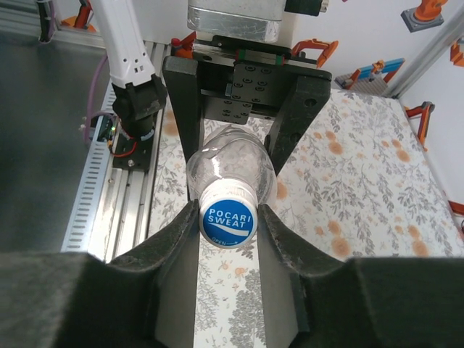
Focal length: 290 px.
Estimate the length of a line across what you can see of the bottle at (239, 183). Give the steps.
True size ≈ 5.8 cm
Edge pixels: (190, 199), (274, 173)
Size in pixels = √((274 − 190)² + (199 − 173)²) = 88 px
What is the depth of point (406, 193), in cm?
69.7
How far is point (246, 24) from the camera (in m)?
0.123
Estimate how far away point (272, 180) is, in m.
0.188
